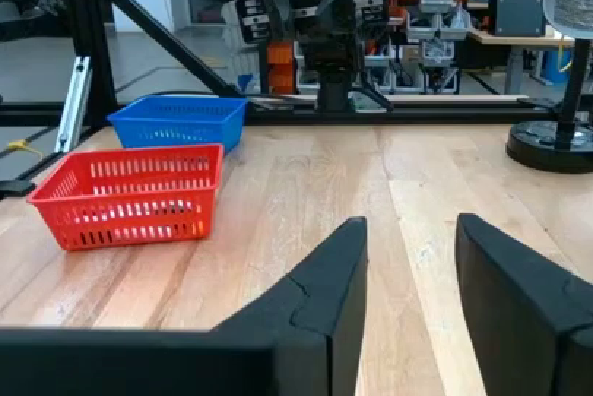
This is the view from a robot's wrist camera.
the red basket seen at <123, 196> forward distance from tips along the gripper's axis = 257 mm
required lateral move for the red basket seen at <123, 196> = left
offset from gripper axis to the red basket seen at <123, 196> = left 210 mm / down 116 mm
